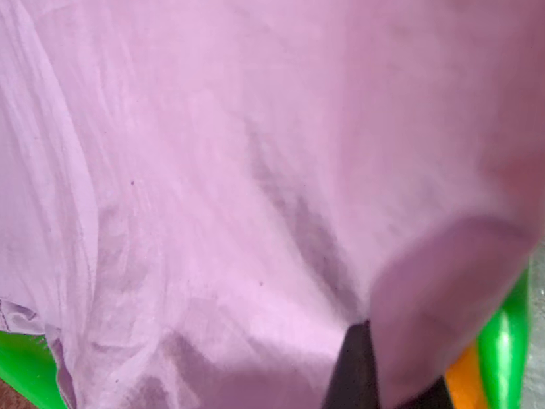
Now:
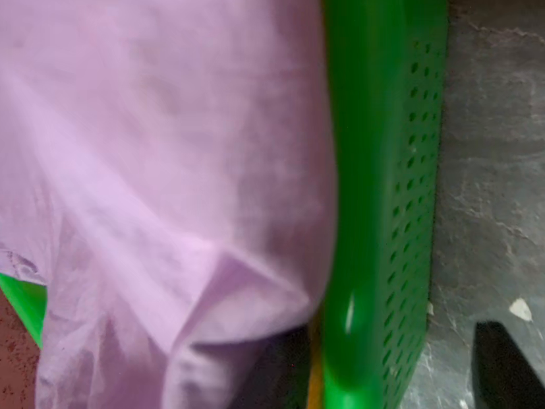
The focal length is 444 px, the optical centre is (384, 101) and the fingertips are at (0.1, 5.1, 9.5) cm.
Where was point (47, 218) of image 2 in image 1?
[65, 247]
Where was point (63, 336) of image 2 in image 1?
[116, 367]
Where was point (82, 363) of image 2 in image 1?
[146, 390]
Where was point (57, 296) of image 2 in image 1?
[103, 326]
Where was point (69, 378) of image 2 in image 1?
out of view
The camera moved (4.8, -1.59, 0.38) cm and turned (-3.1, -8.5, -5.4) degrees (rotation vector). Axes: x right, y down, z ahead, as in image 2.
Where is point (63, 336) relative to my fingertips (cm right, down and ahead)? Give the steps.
Same point in image 1: (116, 367)
Lens distortion: small
With the camera's turn undone = (116, 367) rotated by (3.1, 8.5, 5.4) degrees = (185, 297)
Parallax in x = 185 - 63 = 122 px
Pixels from centre = 185 - 384 = -199 px
Depth = (focal length * move right - pixels from centre * move ahead) / parallax = (444 * 4.8 - (-199) * 0.38) / 122 = (2131.2 - (-75.62)) / 122 = 2206.82 / 122 = 18.1 cm
Right of the camera ≈ -13.1 cm
Down from the camera ≈ 9.0 cm
From the fingertips = (right, down, depth) - fingertips = (-13.1, 9.0, 18.1) - (0.1, 5.1, 9.5) = (-13.2, 3.9, 8.6) cm
Would the fingertips close on that exact spot? no
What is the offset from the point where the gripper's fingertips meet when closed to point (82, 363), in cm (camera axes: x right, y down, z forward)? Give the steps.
Same point in image 1: (146, 390)
Lens distortion: small
With the camera's turn undone = (146, 390) rotated by (3.1, 8.5, 5.4) degrees = (209, 321)
Parallax in x = 209 - 82 = 127 px
Pixels from centre = 209 - 384 = -175 px
Depth = (focal length * move right - pixels from centre * move ahead) / parallax = (444 * 4.8 - (-175) * 0.38) / 127 = (2131.2 - (-66.5)) / 127 = 2197.7 / 127 = 17.3 cm
Right of the camera ≈ -11.8 cm
Down from the camera ≈ 9.5 cm
From the fingertips = (right, down, depth) - fingertips = (-11.8, 9.5, 17.3) - (0.1, 5.1, 9.5) = (-11.9, 4.4, 7.8) cm
Would the fingertips close on that exact spot? no
